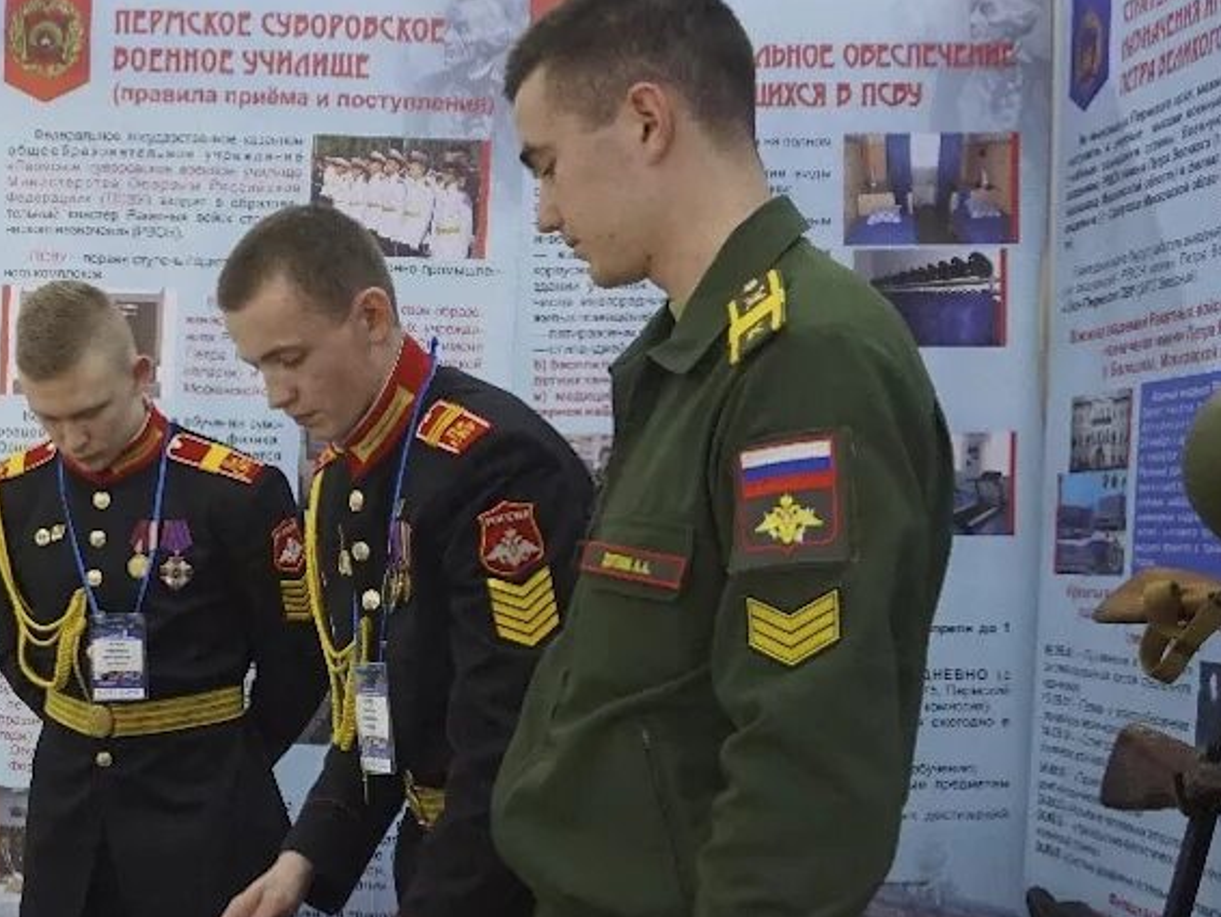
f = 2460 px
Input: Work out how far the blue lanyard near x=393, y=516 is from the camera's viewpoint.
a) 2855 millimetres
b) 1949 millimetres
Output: a
